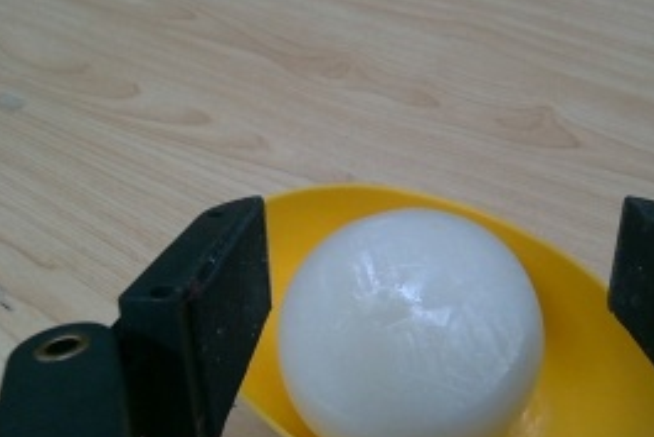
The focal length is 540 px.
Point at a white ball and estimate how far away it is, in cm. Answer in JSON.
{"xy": [410, 332], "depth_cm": 12.1}
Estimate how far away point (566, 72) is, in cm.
26.5
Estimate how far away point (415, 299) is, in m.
0.126
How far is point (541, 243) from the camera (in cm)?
14.5
